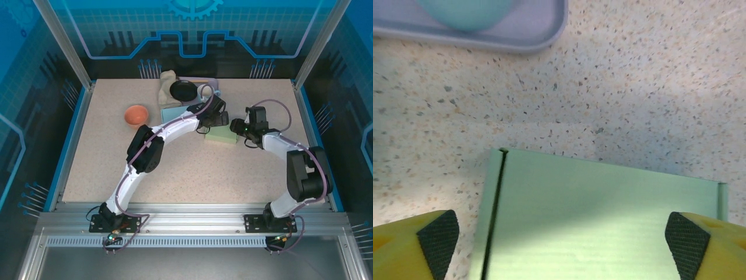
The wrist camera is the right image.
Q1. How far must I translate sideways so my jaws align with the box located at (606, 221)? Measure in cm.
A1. right: 2.4 centimeters

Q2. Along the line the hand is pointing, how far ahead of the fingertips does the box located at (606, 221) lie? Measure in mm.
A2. approximately 22 millimeters

